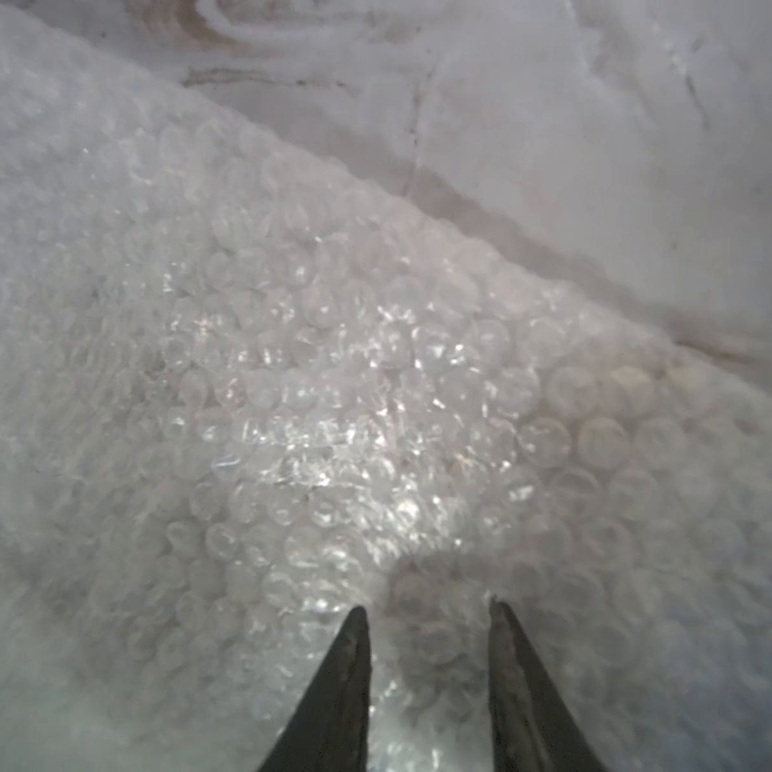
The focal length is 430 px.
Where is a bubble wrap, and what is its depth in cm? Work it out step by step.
Pixel: (257, 408)
Edge pixels: (146, 720), (413, 206)
Span in pixels = √((413 - 146)² + (720 - 206)²) = 579 px
Real span ≈ 14.6 cm
Distance from the camera = focal length × real span / span in pixels = 430 × 14.6 / 579 = 10.8 cm
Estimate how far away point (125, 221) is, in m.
0.129
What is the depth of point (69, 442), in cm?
12.9
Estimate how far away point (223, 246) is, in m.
0.121
